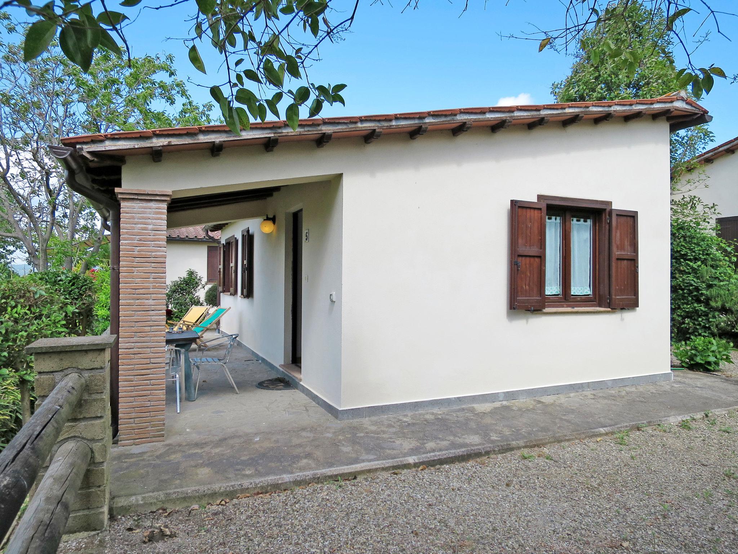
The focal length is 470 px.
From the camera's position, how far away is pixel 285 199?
290 inches

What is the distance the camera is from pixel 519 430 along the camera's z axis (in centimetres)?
475

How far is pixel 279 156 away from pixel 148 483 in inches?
126

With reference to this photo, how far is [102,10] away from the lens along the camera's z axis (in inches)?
74.2

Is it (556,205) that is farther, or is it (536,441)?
(556,205)

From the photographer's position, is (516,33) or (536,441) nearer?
(516,33)

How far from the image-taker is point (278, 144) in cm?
477

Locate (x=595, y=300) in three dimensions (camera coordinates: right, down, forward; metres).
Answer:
(3.29, 0.35, 6.78)

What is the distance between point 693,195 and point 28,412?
47.0 ft

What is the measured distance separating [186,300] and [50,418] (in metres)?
15.0

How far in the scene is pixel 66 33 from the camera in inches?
63.1

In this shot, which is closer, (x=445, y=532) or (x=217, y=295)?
(x=445, y=532)

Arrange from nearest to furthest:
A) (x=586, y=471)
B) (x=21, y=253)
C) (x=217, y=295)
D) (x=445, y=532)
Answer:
(x=445, y=532) → (x=586, y=471) → (x=217, y=295) → (x=21, y=253)

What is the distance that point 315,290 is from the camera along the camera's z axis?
5.97m

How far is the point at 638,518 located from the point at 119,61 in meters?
17.8

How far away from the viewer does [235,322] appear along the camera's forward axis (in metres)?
11.7

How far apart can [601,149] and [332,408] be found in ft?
16.9

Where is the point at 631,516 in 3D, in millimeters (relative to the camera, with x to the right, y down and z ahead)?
(1838, 1679, 3268)

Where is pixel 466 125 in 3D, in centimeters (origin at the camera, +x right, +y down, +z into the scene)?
(113, -176, 543)

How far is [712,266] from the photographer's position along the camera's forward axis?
958cm

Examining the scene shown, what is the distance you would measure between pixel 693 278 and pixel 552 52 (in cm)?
798

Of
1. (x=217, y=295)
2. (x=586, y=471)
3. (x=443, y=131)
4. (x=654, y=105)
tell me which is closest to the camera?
(x=586, y=471)

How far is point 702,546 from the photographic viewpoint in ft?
9.58
